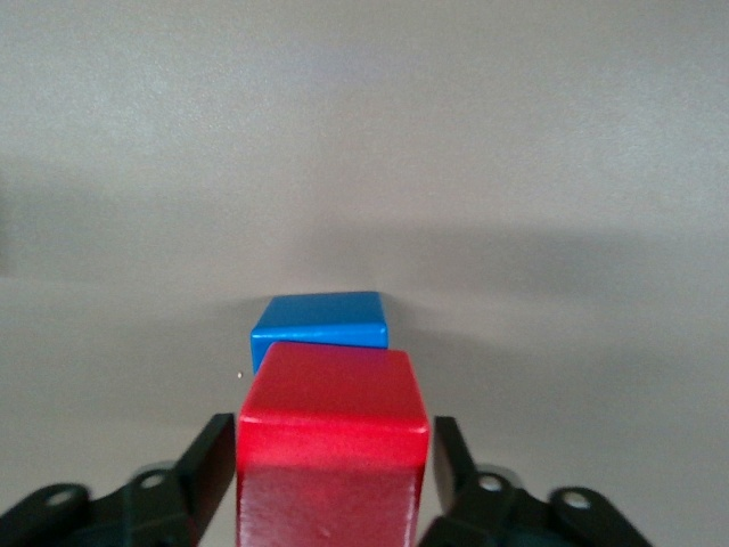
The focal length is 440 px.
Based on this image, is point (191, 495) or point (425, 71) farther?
point (425, 71)

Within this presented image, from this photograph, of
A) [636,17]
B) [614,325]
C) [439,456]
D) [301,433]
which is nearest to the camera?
[301,433]

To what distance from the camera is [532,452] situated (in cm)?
22.5

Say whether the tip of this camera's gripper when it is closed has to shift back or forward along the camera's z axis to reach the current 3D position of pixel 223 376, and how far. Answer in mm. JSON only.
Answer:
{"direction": "forward", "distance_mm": 49}

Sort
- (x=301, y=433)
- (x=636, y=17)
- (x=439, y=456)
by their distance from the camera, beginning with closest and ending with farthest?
(x=301, y=433)
(x=439, y=456)
(x=636, y=17)

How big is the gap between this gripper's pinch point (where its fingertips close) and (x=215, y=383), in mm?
80

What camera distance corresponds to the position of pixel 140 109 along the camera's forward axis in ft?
0.611

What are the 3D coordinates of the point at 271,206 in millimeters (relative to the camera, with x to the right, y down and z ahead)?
(-43, -30, 196)

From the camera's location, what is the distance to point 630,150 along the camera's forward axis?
0.194 metres

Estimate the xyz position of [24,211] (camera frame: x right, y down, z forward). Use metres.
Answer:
(-0.153, -0.028, 0.194)

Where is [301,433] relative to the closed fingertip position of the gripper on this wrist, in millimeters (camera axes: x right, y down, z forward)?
(-7, -18, -48)

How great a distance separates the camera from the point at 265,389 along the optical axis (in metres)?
0.126

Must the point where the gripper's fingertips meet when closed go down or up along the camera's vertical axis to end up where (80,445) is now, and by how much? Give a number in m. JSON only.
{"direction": "down", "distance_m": 0.026}

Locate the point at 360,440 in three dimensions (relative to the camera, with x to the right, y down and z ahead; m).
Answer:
(-0.002, 0.044, 0.117)

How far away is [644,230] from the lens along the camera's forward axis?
0.661 ft

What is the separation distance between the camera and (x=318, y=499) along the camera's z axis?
120 millimetres

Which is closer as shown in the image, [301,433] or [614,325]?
[301,433]

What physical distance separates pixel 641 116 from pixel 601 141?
0.77 inches

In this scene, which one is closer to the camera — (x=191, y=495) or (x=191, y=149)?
(x=191, y=495)

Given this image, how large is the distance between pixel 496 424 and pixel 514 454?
20 millimetres

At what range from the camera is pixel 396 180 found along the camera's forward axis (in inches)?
7.66

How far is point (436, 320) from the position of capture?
209mm

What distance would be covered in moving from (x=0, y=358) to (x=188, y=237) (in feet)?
0.364

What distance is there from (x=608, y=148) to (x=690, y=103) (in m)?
0.039

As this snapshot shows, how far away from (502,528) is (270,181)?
0.509 feet

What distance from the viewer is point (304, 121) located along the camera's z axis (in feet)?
0.618

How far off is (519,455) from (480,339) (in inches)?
2.67
